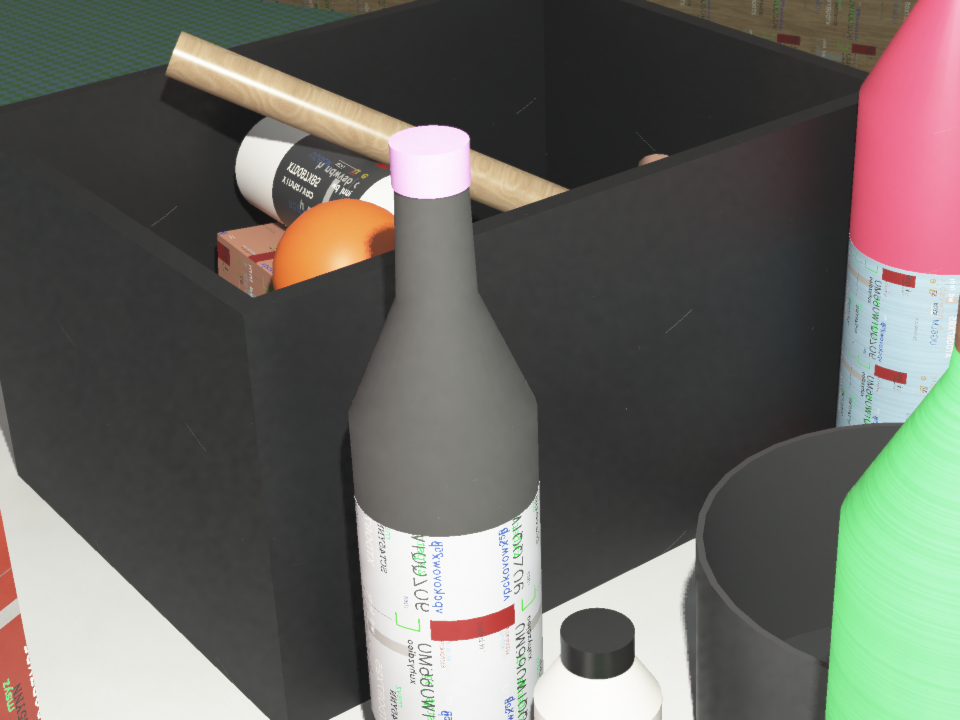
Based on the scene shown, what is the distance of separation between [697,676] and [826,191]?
0.276 m

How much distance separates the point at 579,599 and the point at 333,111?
0.926ft

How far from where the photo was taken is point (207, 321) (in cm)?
74.8

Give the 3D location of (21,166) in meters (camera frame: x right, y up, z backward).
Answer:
(-0.224, 0.095, -0.869)

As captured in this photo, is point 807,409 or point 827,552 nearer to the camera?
point 827,552

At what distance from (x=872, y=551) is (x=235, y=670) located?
408 mm

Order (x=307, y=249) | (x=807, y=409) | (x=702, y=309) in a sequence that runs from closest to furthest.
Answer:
1. (x=307, y=249)
2. (x=702, y=309)
3. (x=807, y=409)

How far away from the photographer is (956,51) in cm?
83.8

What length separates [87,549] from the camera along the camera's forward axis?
965 mm

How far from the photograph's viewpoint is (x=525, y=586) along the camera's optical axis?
72.8cm

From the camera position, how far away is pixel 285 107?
3.020 ft

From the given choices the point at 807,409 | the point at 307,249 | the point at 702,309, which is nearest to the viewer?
the point at 307,249

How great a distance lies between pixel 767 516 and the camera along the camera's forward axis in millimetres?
827

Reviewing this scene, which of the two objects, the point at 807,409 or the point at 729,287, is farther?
the point at 807,409

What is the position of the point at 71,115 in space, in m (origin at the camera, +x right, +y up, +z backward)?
(-0.220, 0.132, -0.960)

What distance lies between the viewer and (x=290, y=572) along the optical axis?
0.785 m

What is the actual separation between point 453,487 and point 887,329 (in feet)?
1.021

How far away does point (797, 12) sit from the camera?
12.154ft

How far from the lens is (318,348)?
2.454 feet

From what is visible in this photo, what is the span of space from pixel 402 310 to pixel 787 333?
1.054 feet

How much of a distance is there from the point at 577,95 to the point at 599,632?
0.507m

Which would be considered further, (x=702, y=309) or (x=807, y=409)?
(x=807, y=409)

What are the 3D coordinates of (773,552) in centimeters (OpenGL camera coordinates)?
(13.9, -9.1, -84.0)
